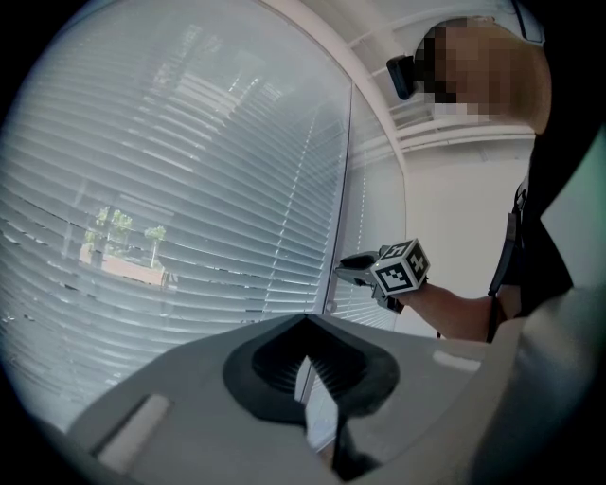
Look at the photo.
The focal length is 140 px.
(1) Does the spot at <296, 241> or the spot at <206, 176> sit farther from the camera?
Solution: spot at <296, 241>
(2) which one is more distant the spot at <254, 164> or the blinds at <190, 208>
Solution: spot at <254, 164>
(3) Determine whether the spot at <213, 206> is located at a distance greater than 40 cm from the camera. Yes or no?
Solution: No.
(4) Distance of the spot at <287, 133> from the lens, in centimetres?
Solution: 31.5
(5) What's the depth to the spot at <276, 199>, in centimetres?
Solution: 29.8
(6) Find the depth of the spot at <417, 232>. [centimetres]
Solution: 117.3
